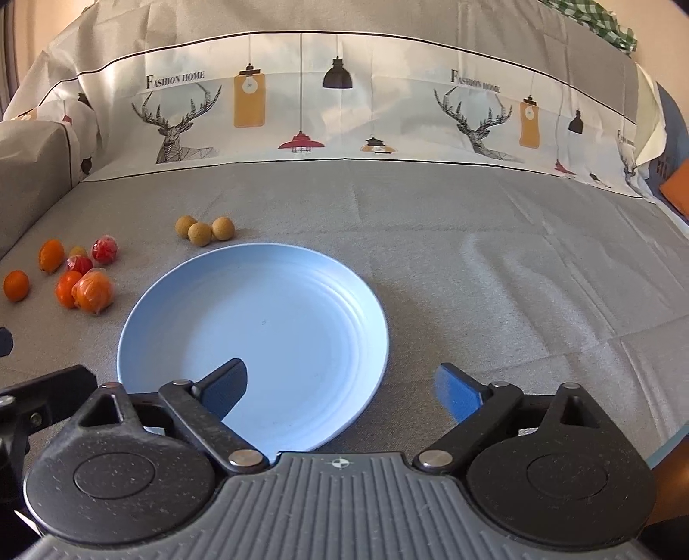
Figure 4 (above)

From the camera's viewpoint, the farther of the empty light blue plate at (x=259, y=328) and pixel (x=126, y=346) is the empty light blue plate at (x=259, y=328).
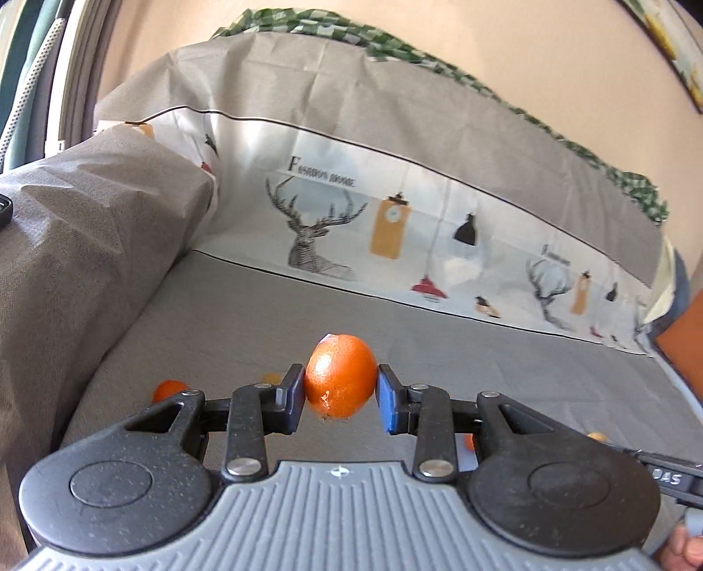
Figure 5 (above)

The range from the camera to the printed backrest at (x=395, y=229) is 63.6 centimetres.
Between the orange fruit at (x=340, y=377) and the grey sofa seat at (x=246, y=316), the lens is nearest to the orange fruit.
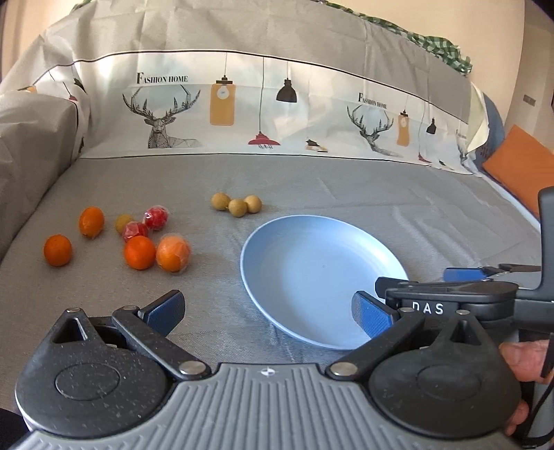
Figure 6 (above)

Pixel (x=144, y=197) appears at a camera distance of 36.8 centimetres.
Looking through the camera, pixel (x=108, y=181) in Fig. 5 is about 24.0 centimetres away.
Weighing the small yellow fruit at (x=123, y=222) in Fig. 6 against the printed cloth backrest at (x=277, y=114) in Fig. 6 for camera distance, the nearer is the small yellow fruit.
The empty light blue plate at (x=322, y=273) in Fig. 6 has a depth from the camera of 30.2 centimetres.
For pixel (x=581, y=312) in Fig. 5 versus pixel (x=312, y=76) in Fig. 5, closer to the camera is pixel (x=312, y=76) in Fig. 5.
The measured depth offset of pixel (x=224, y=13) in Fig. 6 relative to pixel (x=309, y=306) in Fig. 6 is 20.7 centimetres.
